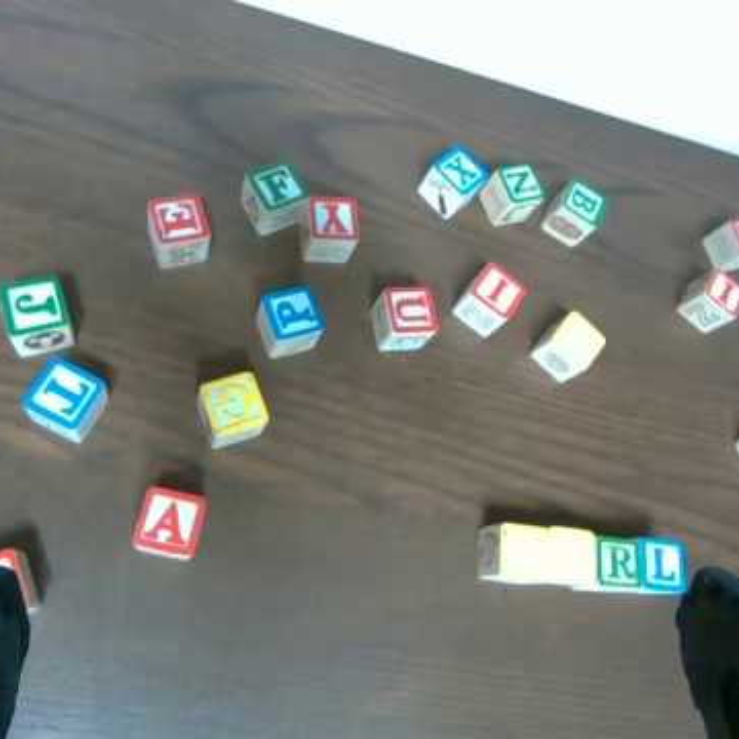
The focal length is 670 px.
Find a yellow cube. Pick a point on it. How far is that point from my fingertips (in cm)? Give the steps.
Where the fingertips would meet: pixel (340, 606), depth: about 9.5 cm
Yellow cube: pixel (230, 403), depth: about 35.9 cm
Ahead = object depth - fingertip depth = 35.9 - 9.5 = 26.4 cm
Right of the fingertips: about -6.1 cm
Down from the fingertips: about -1.6 cm
Total distance = sqrt(ahead^2 + right^2 + down^2) = sqrt(26.4^2 + (-6.1)^2 + (-1.6)^2) = 27.1 cm
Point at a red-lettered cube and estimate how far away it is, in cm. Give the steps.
Pixel: (167, 534)
Edges: (162, 554), (177, 492)
Size in pixels = sqrt((177 - 162)^2 + (554 - 492)^2) = 64 px
Actual size: about 3.1 cm
Distance = focal length * actual size / size in pixels = 670 * 3.1 / 64 = 32.5 cm
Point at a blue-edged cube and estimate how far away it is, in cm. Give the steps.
Pixel: (290, 319)
Edges: (282, 289), (297, 351)
Size in pixels = sqrt((297 - 282)^2 + (351 - 289)^2) = 64 px
Actual size: about 3.7 cm
Distance = focal length * actual size / size in pixels = 670 * 3.7 / 64 = 38.7 cm
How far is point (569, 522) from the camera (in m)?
0.422
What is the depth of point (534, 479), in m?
0.425
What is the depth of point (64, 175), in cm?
40.9
